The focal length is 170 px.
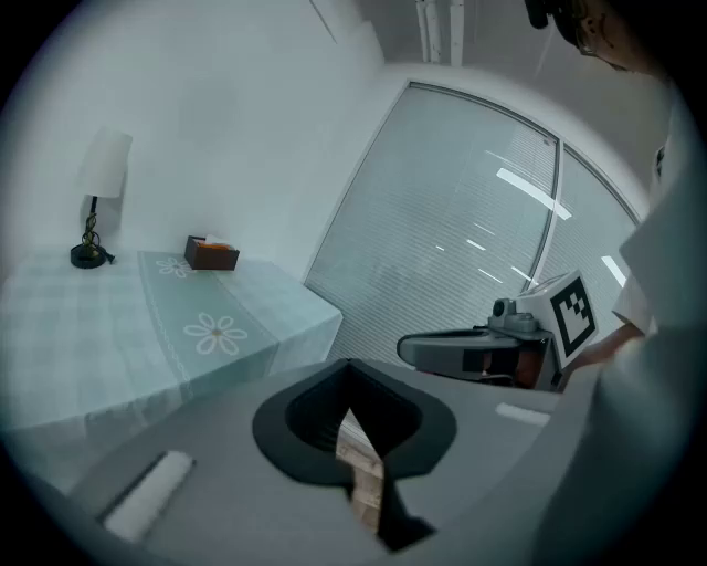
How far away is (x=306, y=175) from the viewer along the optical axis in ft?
3.024

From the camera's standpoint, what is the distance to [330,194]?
2.932ft

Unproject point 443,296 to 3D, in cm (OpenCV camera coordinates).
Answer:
(43.4, 6.9, 74.6)

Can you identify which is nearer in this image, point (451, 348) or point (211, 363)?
point (451, 348)

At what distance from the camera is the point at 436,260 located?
2.463ft

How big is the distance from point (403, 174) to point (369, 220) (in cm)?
32.1

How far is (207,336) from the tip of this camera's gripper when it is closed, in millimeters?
408

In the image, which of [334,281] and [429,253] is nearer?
[429,253]

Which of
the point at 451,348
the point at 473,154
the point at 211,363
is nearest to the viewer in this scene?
the point at 451,348

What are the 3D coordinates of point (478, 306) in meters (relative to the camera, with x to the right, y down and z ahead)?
(0.607, 0.118, 0.693)

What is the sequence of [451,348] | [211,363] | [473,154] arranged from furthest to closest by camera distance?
[473,154]
[211,363]
[451,348]

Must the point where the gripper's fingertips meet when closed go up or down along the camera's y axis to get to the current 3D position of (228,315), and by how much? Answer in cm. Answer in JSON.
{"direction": "down", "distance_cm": 4.2}

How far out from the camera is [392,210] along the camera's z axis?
807mm

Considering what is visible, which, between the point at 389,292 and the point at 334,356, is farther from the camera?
the point at 334,356

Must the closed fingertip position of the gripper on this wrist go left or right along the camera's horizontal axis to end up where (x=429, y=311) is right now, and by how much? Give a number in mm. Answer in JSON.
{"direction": "right", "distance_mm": 361}

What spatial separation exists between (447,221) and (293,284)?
2.821 ft

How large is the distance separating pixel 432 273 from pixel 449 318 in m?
0.237

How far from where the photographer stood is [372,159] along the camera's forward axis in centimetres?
82.7

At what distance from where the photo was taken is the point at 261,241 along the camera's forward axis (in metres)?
0.885

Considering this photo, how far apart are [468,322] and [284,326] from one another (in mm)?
814

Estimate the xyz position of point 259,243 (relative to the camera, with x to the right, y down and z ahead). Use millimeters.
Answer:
(-545, -224, 877)

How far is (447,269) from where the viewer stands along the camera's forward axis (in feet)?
2.417

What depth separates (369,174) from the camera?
83.6 cm

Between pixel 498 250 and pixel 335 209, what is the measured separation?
0.884 meters

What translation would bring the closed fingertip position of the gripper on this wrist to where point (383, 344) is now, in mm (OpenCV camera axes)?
(151, 271, 725)

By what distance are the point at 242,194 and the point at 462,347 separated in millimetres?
933

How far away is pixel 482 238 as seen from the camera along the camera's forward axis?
0.680 meters
